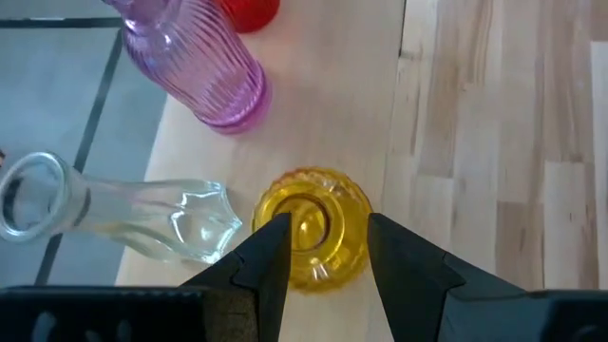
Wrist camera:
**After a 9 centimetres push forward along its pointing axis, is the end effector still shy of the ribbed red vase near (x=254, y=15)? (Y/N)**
Y

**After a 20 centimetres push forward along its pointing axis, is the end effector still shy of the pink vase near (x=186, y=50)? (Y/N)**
N

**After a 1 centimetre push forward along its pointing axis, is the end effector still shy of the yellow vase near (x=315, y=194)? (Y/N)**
Y

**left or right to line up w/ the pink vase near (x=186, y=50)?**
Left, no doubt.

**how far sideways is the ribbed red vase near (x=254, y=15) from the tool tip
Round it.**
About 5 centimetres left.

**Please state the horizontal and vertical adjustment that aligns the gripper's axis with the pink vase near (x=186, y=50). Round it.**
Shift 8 centimetres left and 6 centimetres up.

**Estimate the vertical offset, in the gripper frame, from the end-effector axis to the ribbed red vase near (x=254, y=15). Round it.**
It's 9 centimetres up in the gripper's frame.

